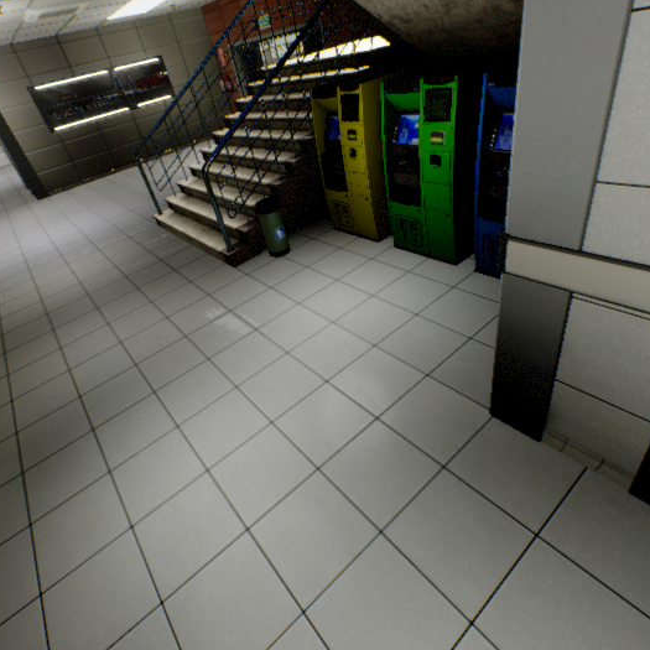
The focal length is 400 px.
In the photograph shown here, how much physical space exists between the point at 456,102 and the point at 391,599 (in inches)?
126

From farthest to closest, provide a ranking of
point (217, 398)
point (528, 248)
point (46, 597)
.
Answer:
point (217, 398)
point (46, 597)
point (528, 248)

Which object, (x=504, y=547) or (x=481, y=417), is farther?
(x=481, y=417)

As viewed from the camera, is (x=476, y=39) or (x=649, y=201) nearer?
(x=649, y=201)

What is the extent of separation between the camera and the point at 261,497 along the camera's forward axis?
7.48 ft

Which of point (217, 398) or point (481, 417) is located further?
point (217, 398)

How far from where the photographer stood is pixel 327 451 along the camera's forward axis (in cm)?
245

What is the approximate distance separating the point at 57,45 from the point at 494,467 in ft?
41.5

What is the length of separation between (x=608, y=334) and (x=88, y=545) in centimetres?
282

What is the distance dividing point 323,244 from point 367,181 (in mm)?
952

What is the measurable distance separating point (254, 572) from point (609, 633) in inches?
58.1

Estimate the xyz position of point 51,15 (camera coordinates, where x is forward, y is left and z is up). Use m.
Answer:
(6.43, 4.73, 5.34)

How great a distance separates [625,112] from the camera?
1.27m

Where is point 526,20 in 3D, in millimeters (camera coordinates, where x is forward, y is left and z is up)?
(1295, -652, 991)

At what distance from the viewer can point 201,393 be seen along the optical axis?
10.0 ft

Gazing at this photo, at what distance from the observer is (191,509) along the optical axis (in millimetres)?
2288

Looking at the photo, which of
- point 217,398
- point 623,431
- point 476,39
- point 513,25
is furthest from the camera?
point 476,39

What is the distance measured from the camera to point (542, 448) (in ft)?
7.35

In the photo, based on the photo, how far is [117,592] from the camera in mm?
1992

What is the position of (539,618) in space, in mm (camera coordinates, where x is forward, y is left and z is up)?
(1672, -850, -1171)

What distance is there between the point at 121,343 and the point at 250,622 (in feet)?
9.34

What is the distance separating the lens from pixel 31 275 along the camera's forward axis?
5738 mm

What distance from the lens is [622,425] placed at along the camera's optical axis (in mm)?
1864
